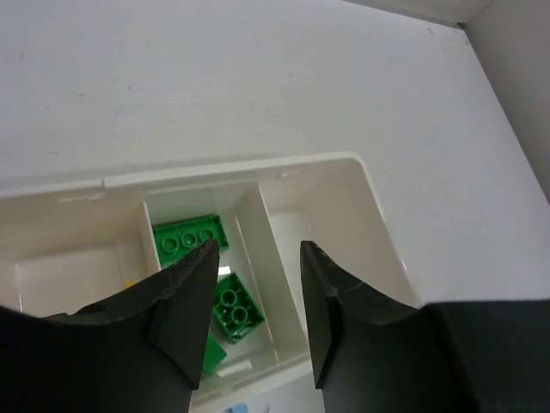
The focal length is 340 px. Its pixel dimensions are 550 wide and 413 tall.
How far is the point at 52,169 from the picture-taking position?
272mm

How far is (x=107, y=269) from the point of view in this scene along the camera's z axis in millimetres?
261

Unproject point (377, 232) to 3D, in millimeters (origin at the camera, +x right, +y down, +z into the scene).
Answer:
(82, 17, 274)

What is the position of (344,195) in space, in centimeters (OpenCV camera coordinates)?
(6.0, -1.4, 29.9)

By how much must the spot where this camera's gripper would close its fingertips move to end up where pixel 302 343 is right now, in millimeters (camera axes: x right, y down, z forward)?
(24, 78, 89)

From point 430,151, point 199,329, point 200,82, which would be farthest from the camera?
point 430,151

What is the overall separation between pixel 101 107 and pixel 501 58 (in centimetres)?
70.8

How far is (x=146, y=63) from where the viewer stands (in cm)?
34.3

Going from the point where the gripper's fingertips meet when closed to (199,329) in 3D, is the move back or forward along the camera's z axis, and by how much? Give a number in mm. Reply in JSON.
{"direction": "back", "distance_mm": 37}

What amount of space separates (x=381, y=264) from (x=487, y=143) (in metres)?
0.404

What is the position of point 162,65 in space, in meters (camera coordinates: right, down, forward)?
(-0.120, -0.153, 0.350)

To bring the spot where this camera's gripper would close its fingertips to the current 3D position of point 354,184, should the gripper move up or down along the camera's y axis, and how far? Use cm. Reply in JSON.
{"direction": "up", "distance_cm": 3.9}

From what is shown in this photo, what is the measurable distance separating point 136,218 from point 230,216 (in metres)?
0.088

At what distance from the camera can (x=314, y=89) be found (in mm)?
426

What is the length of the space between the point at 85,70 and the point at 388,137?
1.175 ft

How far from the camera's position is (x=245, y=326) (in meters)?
0.269

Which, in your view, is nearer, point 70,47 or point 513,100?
point 70,47

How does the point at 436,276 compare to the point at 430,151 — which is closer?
the point at 436,276

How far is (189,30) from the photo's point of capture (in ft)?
1.251

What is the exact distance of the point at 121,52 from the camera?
337 millimetres

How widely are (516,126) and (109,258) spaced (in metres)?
0.693

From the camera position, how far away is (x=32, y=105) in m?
0.284

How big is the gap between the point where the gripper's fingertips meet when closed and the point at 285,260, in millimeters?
178

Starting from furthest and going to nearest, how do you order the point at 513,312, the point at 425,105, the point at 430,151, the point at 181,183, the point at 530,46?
the point at 530,46, the point at 425,105, the point at 430,151, the point at 181,183, the point at 513,312

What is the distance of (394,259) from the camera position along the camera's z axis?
0.264m

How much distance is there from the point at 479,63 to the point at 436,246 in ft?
1.425

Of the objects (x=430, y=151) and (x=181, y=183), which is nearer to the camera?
(x=181, y=183)
